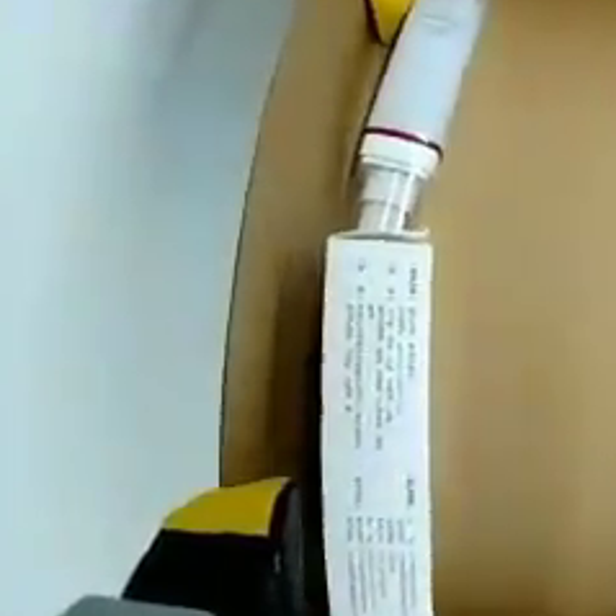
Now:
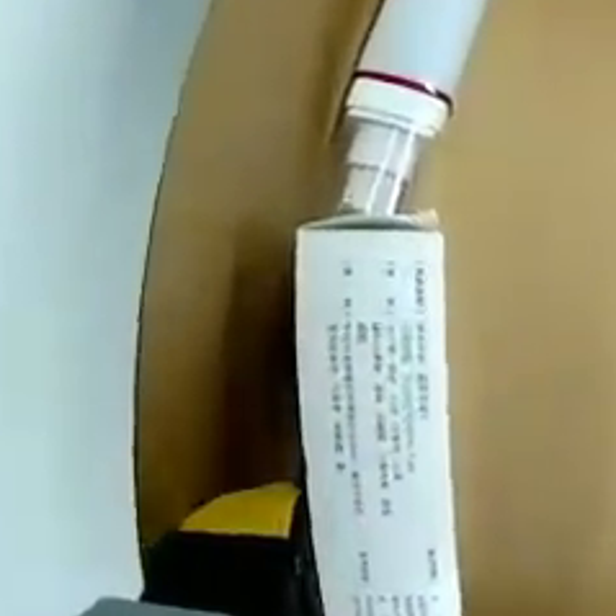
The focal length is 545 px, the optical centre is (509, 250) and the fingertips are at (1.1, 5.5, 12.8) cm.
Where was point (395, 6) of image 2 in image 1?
[394, 74]
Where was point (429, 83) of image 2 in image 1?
[422, 136]
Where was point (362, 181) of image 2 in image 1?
[373, 213]
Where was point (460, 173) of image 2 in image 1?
[452, 207]
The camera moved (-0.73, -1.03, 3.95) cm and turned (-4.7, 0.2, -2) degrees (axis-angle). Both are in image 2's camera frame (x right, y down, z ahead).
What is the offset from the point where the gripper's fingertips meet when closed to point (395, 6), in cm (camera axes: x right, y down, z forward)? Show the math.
Same point in image 1: (394, 74)
Lens distortion: too large to triangulate
Estimated depth ≈ 14.1 cm
Right of the camera ≈ -3.2 cm
Down from the camera ≈ -6.9 cm
Offset = (right, down, depth) - fingertips = (-3.2, -6.9, 14.1) - (1.1, 5.5, 12.8) = (-4.3, -12.4, 1.3) cm
Between the fingers? no
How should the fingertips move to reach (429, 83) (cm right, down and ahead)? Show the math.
Same point in image 1: (422, 136)
Lens distortion: small
With the camera's turn undone = (422, 136) rotated by (4.7, -0.2, 2) degrees = (423, 85)
Disparity in x = 423 - 429 = -6 px, too small to triangulate
Estimated depth ≈ 13.9 cm
Right of the camera ≈ -2.1 cm
Down from the camera ≈ -4.4 cm
Offset = (right, down, depth) - fingertips = (-2.1, -4.4, 13.9) - (1.1, 5.5, 12.8) = (-3.2, -9.9, 1.1) cm
Between the fingers? no
